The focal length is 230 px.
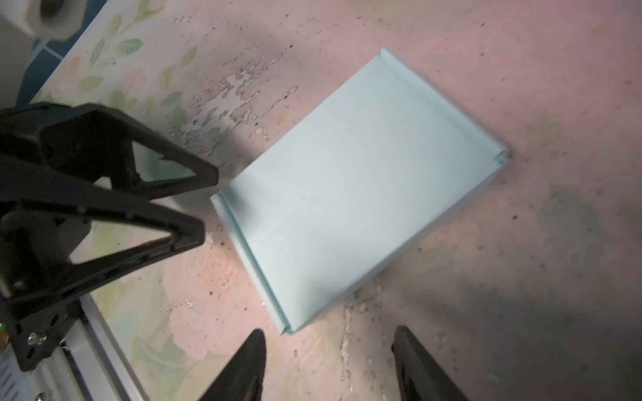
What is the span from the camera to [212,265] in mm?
197

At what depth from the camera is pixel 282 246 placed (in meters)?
0.139

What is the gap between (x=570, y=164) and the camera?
146mm

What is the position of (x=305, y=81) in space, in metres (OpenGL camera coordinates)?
(-0.021, 0.116, -0.218)

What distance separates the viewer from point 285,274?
0.440ft

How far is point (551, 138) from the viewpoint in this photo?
0.499ft

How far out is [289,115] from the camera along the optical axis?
0.213m

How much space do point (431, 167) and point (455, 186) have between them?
0.016 m

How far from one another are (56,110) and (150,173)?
0.119 m

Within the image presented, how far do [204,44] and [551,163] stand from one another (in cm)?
35.2

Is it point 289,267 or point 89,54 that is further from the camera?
point 89,54

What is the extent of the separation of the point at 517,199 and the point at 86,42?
571 mm

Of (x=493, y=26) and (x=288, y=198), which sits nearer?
(x=288, y=198)

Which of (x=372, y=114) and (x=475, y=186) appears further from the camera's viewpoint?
(x=372, y=114)

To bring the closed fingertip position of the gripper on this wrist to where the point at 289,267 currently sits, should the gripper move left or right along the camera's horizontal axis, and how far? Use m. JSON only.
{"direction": "left", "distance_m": 0.021}

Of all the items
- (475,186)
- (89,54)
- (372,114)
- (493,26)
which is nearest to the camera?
(475,186)

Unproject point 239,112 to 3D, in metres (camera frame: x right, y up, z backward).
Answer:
(-0.088, 0.092, -0.230)

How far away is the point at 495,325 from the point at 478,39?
0.199 metres

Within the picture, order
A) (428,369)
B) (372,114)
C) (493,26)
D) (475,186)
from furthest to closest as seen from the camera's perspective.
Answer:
1. (493,26)
2. (372,114)
3. (475,186)
4. (428,369)

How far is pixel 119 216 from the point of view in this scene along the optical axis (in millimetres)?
101

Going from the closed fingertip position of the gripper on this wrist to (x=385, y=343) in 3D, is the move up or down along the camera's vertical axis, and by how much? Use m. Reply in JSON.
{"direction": "down", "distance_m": 0.032}

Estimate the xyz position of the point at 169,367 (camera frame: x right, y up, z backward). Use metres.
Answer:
(-0.130, -0.121, -0.186)

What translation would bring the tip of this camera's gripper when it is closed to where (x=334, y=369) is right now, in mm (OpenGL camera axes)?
(6, -51, -59)

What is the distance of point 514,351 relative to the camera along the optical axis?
0.132 metres

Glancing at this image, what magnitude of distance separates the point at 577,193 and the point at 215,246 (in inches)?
10.42

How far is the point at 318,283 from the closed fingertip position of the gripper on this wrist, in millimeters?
36

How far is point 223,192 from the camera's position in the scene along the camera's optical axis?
0.527 ft
